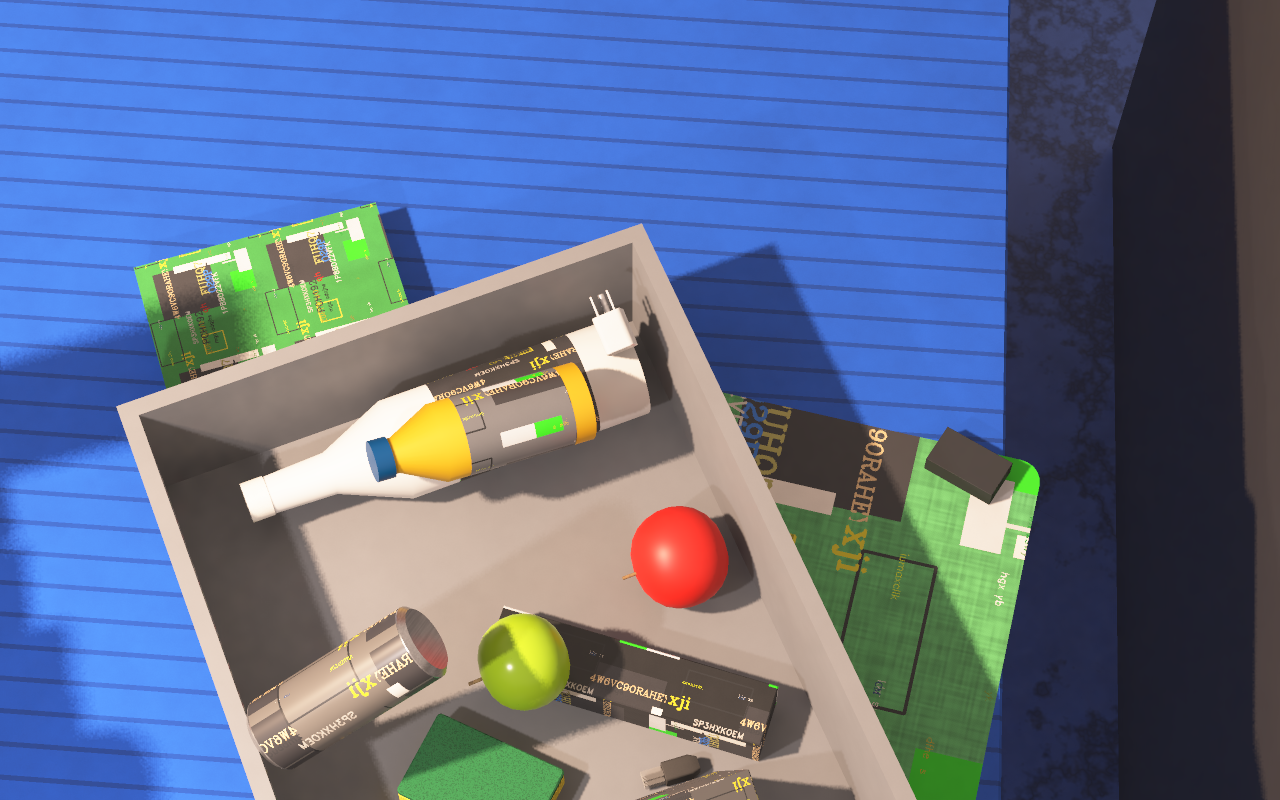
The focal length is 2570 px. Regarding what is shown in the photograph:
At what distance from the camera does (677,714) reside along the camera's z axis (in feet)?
5.882

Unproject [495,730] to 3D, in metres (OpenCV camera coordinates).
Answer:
(-0.103, 0.234, 1.823)

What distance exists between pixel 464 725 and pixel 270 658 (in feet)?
0.514

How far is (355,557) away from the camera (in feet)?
6.182

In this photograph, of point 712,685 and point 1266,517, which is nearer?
point 712,685

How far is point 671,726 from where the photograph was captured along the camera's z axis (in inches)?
71.05

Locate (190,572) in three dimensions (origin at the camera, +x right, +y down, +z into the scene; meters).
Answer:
(-0.306, 0.118, 1.751)

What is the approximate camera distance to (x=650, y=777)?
5.884ft

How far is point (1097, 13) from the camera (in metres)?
3.222

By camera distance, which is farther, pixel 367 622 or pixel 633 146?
pixel 633 146

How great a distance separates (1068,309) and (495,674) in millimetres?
1442

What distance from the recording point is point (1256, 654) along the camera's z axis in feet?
6.916

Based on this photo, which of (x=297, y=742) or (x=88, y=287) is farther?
(x=88, y=287)

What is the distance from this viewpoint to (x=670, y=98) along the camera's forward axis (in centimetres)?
207.4

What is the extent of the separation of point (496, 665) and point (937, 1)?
0.718m

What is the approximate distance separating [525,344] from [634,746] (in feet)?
1.061

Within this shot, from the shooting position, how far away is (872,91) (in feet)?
6.818
